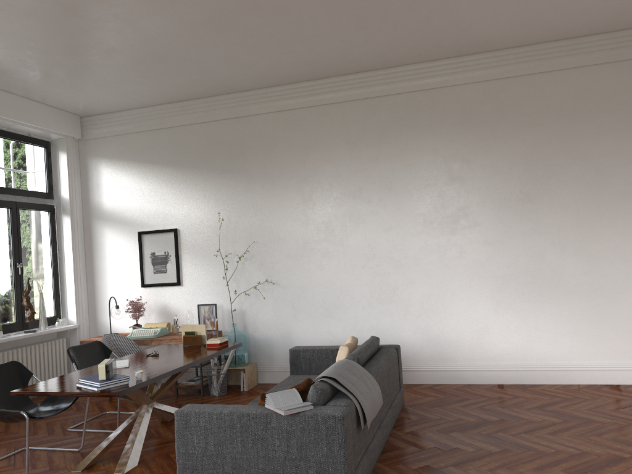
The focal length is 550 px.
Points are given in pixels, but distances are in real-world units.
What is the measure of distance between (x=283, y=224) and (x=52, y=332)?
3663mm

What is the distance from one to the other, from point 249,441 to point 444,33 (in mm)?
4672

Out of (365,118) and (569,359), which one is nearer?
(569,359)

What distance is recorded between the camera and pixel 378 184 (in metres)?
6.99

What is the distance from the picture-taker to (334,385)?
12.7ft

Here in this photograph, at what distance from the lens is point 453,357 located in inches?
265

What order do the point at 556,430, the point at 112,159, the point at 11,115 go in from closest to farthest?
the point at 556,430, the point at 11,115, the point at 112,159

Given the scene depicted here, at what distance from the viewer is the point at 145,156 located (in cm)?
796

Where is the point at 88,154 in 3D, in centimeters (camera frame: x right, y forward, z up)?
(-343, 824, 142)

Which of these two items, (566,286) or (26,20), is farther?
(566,286)

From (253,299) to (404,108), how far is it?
3.20 m

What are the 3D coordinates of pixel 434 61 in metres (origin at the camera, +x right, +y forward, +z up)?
(1.46, 6.76, 2.32)

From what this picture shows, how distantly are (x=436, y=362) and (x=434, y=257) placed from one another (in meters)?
1.31

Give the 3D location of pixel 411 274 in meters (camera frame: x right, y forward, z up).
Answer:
(1.20, 6.88, -0.33)

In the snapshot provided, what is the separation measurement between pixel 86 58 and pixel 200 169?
2.17 metres

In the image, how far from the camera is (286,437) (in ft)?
11.8

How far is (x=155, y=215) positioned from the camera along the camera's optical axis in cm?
792

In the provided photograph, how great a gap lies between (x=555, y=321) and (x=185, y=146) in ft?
17.6

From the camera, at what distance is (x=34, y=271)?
7.52 m

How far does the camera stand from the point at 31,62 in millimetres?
6010

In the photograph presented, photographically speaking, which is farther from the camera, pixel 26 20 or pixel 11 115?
pixel 11 115

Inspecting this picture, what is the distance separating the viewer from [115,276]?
26.6 ft

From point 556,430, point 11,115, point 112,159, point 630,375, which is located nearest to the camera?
point 556,430
